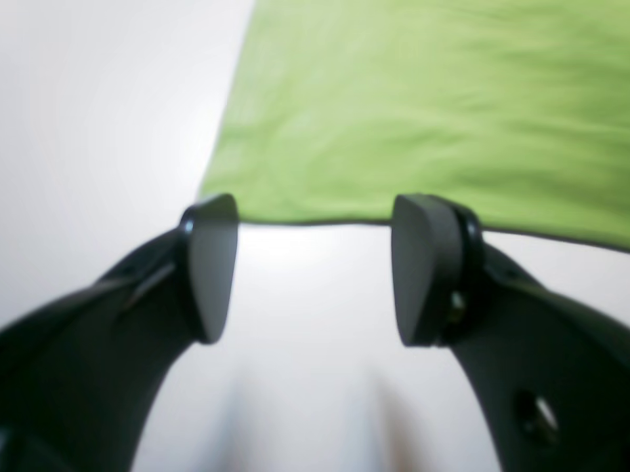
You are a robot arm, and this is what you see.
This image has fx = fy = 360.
<question>Which lies at the greater depth: the point at (370, 210) or the point at (147, 47)?
Options: the point at (370, 210) | the point at (147, 47)</question>
<answer>the point at (147, 47)</answer>
<question>Which lies at the greater depth: the point at (489, 53) or the point at (98, 425)?
Options: the point at (489, 53) | the point at (98, 425)</question>
<answer>the point at (489, 53)</answer>
<question>Which lies at the greater depth: the point at (459, 275) or the point at (341, 301)?
Options: the point at (341, 301) | the point at (459, 275)</question>
<answer>the point at (341, 301)</answer>
<question>Please report the distance between the lens and the point at (504, 268).
Options: 2.2cm | 4.2cm | 8.0cm</question>
<answer>8.0cm</answer>
<question>The point at (147, 47) to the point at (489, 53), how far?
Options: 12.7cm | 24.3cm</question>
<answer>24.3cm</answer>
